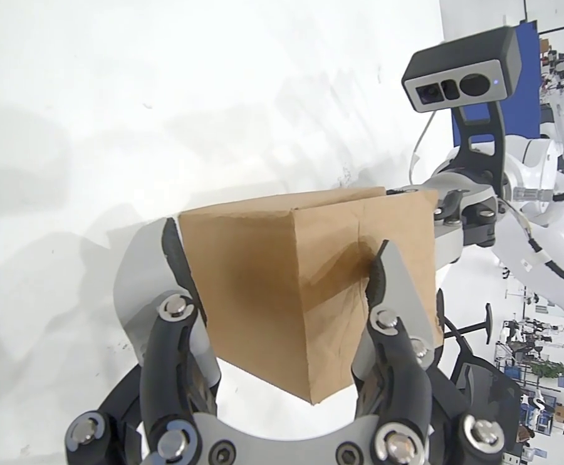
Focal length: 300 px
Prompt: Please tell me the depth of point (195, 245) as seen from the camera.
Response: 14.9 cm

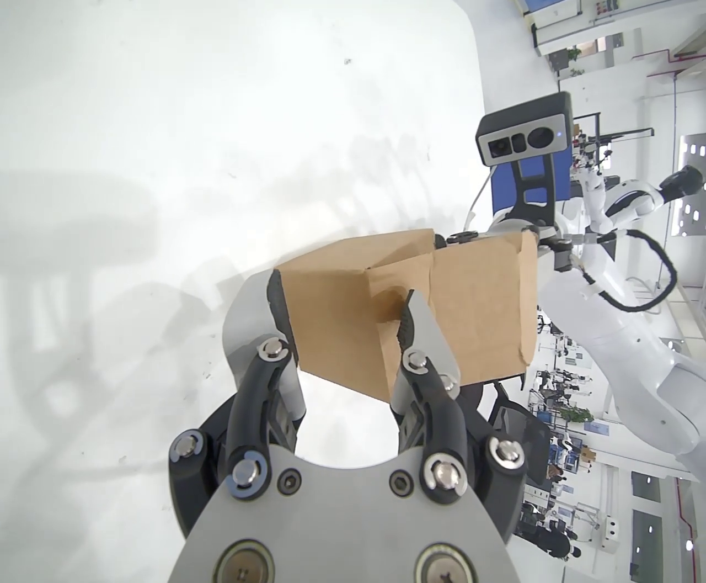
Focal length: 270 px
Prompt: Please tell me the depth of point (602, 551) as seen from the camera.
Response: 409.9 cm

